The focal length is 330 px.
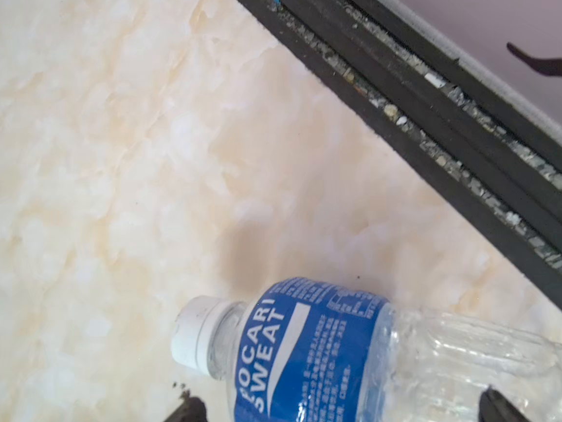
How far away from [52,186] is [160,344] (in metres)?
0.140

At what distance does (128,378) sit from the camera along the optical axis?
22.0cm

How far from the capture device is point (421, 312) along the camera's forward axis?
0.147 m

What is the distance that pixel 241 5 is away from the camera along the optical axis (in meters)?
0.215

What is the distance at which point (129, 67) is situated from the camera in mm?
250

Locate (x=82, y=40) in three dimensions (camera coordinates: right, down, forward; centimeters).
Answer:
(-14.1, -11.6, 27.5)

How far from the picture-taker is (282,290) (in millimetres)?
124

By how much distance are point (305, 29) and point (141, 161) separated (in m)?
0.133

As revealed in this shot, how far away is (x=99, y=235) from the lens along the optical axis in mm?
244

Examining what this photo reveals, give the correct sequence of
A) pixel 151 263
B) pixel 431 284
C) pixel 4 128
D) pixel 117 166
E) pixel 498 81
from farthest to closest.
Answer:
1. pixel 4 128
2. pixel 117 166
3. pixel 151 263
4. pixel 498 81
5. pixel 431 284

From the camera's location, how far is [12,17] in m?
0.316

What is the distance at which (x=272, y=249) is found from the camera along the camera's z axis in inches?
7.33

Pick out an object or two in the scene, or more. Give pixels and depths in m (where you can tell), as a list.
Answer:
- blue label (307, 376): 0.105 m
- black frame rail (494, 148)

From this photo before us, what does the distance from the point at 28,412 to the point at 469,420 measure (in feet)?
0.927

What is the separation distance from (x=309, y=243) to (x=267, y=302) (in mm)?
61

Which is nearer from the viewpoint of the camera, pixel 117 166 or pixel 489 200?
pixel 489 200

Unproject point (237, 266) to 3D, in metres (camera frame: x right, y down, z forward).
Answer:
(-0.023, 0.030, 0.195)

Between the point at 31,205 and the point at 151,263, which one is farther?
the point at 31,205
